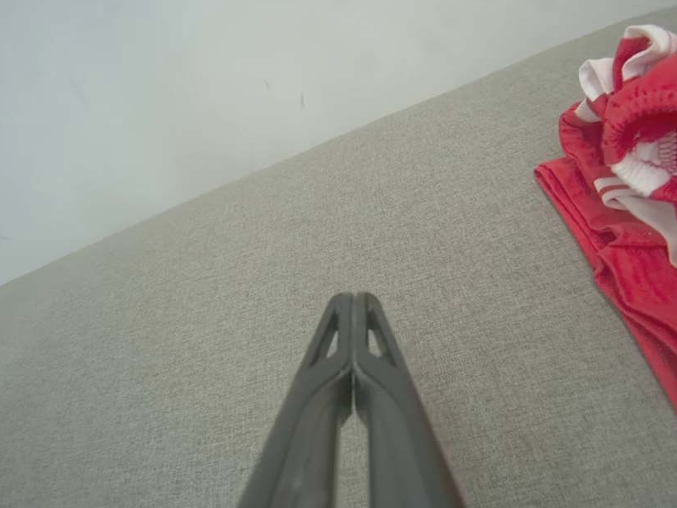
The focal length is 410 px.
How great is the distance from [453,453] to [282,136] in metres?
0.51

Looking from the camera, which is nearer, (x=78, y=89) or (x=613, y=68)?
(x=613, y=68)

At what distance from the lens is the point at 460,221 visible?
9.05 inches

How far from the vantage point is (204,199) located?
1.402 ft

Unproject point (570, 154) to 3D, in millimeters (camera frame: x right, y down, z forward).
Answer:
(122, -53, 206)

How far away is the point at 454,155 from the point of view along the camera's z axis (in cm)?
28.1

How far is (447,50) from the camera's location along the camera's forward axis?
0.51m

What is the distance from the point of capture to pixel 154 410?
0.23m

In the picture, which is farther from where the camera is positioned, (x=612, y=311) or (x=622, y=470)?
(x=612, y=311)

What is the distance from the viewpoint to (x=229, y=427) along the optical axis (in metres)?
0.20

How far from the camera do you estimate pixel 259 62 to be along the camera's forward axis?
52.0 cm

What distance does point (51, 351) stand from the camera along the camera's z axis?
1.047ft

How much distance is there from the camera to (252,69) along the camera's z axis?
1.723 feet

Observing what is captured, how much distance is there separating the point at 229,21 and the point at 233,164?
0.19m

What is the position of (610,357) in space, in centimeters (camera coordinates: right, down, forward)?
(10.6, 4.0, 14.9)

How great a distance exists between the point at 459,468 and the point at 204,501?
4.56 inches

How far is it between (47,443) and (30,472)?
17 millimetres

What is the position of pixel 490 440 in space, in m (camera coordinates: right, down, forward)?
(0.058, 0.071, 0.150)

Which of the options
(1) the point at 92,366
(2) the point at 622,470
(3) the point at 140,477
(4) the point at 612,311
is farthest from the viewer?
(1) the point at 92,366

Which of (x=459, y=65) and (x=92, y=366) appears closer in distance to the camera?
(x=92, y=366)

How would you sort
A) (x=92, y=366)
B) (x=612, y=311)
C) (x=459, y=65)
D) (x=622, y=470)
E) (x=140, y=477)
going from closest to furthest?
(x=622, y=470) → (x=612, y=311) → (x=140, y=477) → (x=92, y=366) → (x=459, y=65)

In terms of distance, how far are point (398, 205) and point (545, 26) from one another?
1.321 ft

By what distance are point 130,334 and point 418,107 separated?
1.021ft
